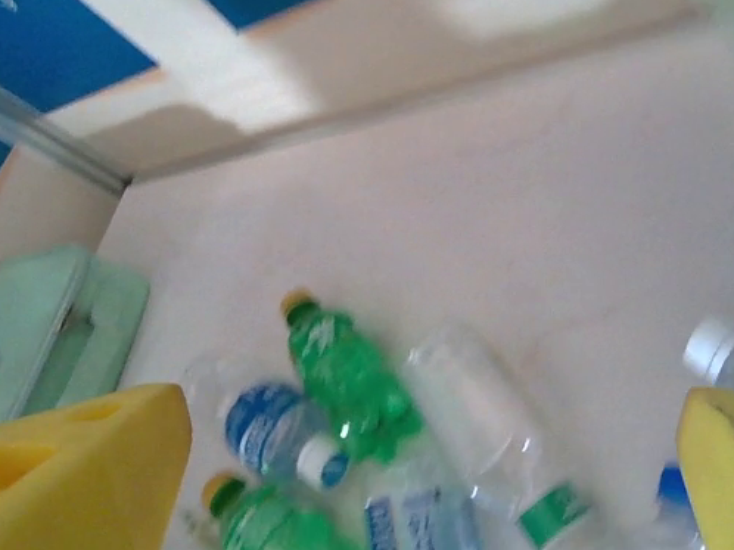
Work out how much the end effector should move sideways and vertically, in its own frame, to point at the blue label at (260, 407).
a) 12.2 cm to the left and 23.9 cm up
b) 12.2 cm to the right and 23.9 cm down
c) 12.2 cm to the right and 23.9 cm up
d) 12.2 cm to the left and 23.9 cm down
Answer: d) 12.2 cm to the left and 23.9 cm down
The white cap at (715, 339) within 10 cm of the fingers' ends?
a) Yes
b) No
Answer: b) No
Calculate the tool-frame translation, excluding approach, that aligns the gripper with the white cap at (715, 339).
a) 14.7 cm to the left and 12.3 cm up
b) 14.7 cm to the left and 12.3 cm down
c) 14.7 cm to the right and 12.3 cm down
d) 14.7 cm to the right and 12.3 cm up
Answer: c) 14.7 cm to the right and 12.3 cm down
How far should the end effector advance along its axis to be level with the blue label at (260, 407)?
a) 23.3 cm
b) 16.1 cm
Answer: a) 23.3 cm
